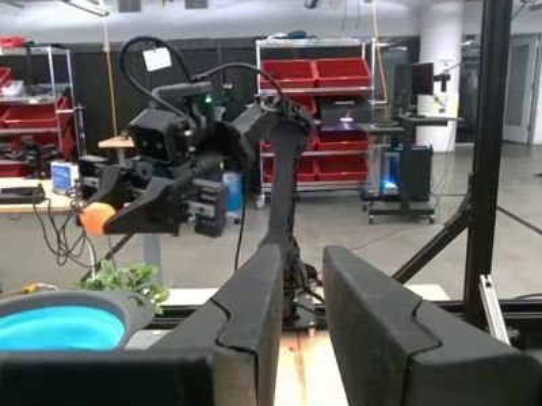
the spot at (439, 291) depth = 0.96 m.
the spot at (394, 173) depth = 4.43 m.
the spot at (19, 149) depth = 3.67 m.
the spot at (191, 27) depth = 4.97 m.
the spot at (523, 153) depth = 5.36 m.
